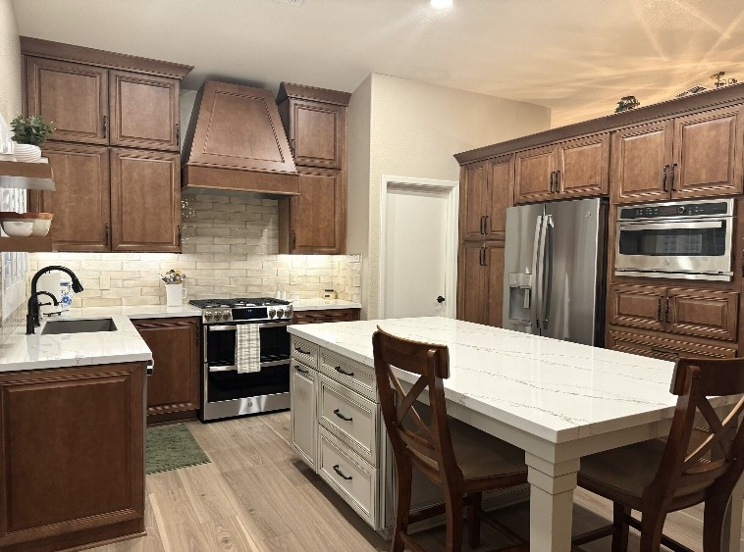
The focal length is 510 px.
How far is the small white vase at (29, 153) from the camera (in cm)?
228.8
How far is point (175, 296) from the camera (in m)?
4.301
